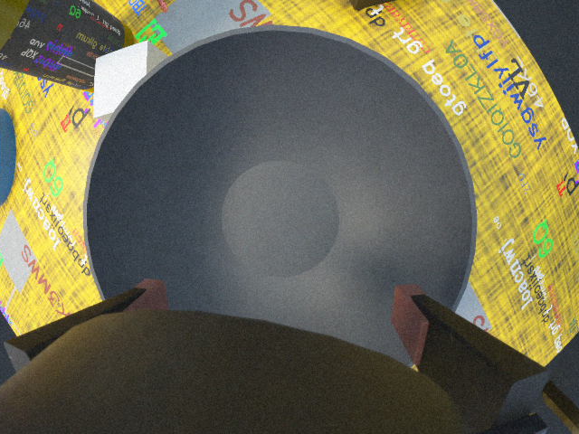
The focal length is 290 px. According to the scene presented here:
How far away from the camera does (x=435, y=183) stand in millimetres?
139

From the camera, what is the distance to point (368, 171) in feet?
0.574

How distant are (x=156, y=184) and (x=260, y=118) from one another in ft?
0.252

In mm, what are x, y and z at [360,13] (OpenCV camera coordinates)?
(50, -150, 172)

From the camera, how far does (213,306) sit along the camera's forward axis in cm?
19.0

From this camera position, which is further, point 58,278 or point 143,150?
point 58,278

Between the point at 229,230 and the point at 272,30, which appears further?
the point at 229,230

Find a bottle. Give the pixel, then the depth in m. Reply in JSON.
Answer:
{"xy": [46, 47], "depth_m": 0.107}

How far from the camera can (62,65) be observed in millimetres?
130

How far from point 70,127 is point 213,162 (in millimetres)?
151

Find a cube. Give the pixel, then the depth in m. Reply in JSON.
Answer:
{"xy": [121, 75], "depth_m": 0.147}

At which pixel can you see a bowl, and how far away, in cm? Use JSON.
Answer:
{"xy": [282, 186], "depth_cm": 19.2}

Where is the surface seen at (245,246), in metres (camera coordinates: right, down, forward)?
(-0.031, 0.020, 0.200)

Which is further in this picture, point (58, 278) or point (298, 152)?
point (58, 278)

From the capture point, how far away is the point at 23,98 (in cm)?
19.6

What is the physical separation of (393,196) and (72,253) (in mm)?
273

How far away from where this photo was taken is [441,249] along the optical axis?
14.2 cm

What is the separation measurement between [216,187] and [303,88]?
0.087 m

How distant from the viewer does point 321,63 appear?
0.428ft

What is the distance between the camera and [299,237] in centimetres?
19.7
